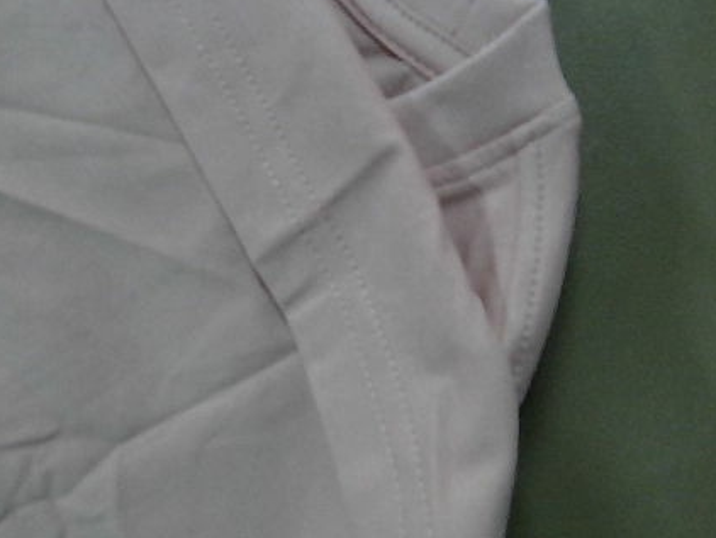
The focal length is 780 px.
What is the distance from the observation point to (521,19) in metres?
0.163

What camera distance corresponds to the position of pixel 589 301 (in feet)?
0.552

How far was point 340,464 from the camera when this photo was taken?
166mm

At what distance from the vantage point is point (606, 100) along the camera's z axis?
0.166 meters

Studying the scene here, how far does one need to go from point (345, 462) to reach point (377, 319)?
31mm

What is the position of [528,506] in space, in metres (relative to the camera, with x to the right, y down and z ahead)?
(0.037, 0.051, 0.171)

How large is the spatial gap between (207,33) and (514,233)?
0.254 feet

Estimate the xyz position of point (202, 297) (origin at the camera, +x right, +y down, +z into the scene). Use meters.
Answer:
(-0.034, 0.006, 0.171)

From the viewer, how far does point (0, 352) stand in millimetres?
174

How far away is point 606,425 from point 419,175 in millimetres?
67

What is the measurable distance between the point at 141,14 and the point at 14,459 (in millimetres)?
102

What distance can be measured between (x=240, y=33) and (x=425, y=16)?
3.9 cm

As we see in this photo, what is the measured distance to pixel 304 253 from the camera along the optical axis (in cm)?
16.7

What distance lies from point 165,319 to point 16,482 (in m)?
0.050

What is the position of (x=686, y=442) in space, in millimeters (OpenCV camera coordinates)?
(70, 37, 169)

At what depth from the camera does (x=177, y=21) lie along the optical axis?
0.538 ft

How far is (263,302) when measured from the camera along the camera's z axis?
17.0 centimetres

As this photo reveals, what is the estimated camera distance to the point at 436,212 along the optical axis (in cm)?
16.3
